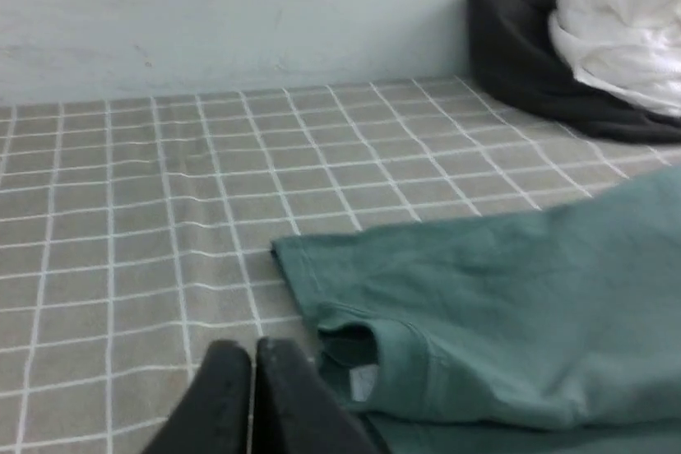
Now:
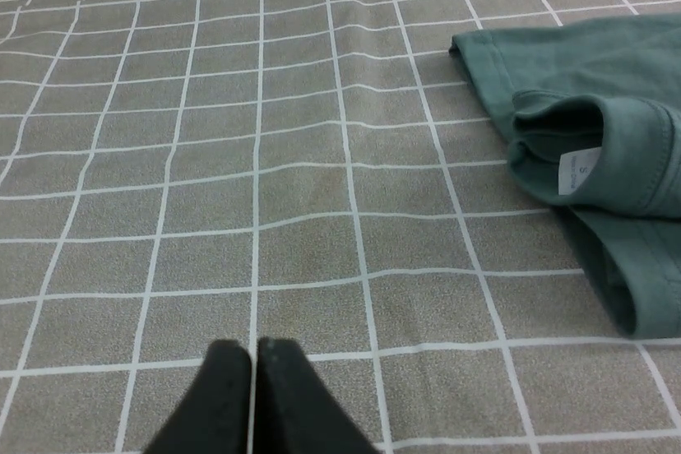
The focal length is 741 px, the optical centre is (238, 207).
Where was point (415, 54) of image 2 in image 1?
[243, 252]
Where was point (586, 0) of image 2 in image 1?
[376, 200]
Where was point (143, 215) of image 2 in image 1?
[4, 424]
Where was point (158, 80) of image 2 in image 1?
[15, 276]
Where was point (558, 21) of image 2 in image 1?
[356, 222]
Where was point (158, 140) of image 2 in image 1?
[17, 342]
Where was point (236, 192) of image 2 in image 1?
[91, 396]
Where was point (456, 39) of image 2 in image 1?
[274, 244]
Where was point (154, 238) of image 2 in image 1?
[15, 448]
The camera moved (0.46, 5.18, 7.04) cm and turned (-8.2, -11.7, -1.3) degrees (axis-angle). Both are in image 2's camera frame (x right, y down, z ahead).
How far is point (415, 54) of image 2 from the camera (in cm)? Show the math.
In image 1: (243, 252)
Lens distortion: small
Corrected for the turn = (243, 252) rotated by (8.2, 11.7, 1.3) degrees = (397, 147)
Disparity in y = 147 - 54 = 93 px
Pixels from centre = 147 - 207 = -60 px
Depth = (focal length * move down - pixels from centre * move ahead) / disparity = (741 * 5.18 - (-60) * 7.04) / 93 = (3838.38 - (-422.4)) / 93 = 4260.78 / 93 = 45.8 cm
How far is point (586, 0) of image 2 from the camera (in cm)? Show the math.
In image 1: (376, 200)
Lens distortion: small
Corrected for the turn = (376, 200) rotated by (8.2, 11.7, 1.3) degrees = (546, 94)
Disparity in y = 94 - 0 = 94 px
Pixels from centre = 94 - 207 = -113 px
Depth = (focal length * move down - pixels from centre * move ahead) / disparity = (741 * 5.18 - (-113) * 7.04) / 94 = (3838.38 - (-795.52)) / 94 = 4633.9 / 94 = 49.3 cm
